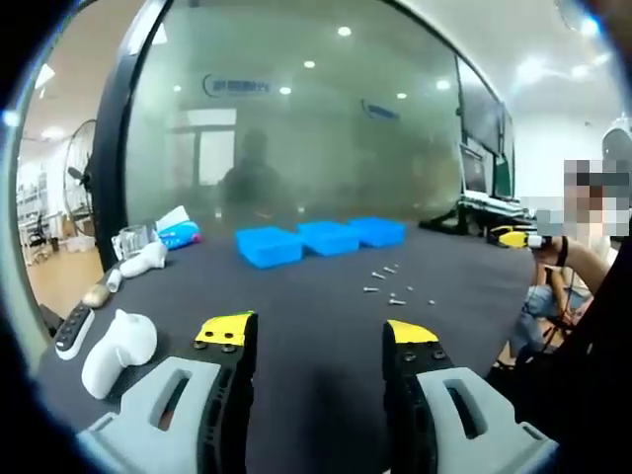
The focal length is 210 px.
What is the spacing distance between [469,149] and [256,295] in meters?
1.108

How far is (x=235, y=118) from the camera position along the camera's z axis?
23.09 inches

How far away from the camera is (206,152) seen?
0.574 meters

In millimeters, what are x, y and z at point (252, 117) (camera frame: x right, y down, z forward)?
(-238, -395, 609)

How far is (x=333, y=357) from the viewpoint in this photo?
20.2 cm

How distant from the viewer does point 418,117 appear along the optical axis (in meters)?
0.917

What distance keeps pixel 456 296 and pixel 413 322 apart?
0.119 meters

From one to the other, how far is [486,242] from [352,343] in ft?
2.285

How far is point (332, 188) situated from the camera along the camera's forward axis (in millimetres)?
796

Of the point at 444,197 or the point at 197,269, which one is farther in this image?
the point at 444,197

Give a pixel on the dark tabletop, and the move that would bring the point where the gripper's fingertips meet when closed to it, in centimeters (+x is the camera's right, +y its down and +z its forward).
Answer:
(316, 336), offset (-0.4, 7.9, 11.7)

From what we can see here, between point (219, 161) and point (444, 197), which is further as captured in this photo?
point (444, 197)

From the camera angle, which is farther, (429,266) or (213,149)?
(213,149)

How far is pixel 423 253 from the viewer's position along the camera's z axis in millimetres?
531

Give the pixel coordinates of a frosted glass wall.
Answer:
[296, 118]

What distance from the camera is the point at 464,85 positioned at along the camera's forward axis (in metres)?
0.567

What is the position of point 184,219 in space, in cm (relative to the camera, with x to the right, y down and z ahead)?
(-40.8, -3.9, 52.3)

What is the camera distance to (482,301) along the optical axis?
0.268 meters

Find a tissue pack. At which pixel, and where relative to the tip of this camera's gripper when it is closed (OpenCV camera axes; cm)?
(179, 233), offset (-40.7, -4.8, 37.7)

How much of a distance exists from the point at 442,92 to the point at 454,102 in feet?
0.534
